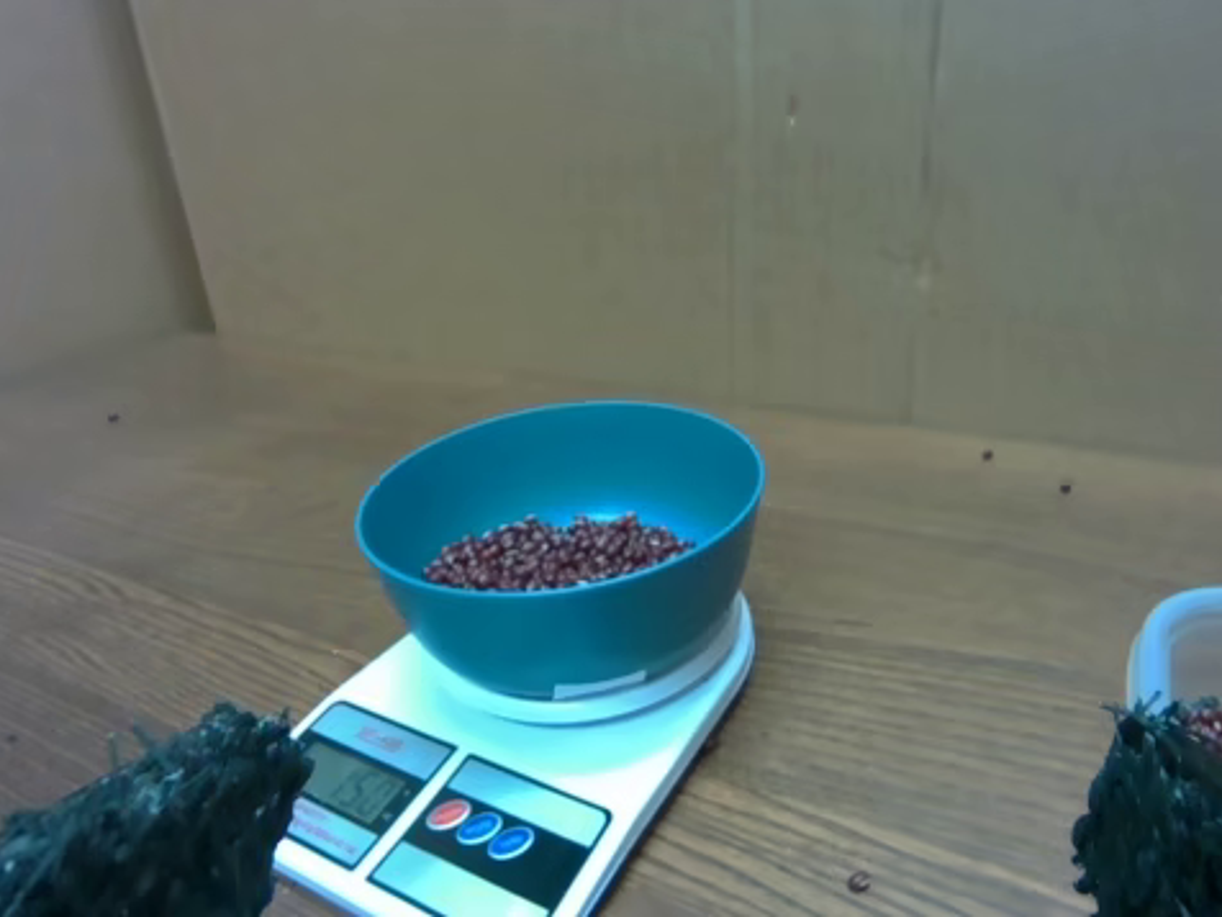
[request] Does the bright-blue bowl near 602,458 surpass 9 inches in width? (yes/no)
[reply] No
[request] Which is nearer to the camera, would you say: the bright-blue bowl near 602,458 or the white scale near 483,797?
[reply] I'd say the white scale.
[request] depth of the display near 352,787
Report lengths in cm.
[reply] It's roughly 31.7 centimetres from the lens.
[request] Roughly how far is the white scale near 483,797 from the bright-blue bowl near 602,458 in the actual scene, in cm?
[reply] They're about 17.7 centimetres apart.
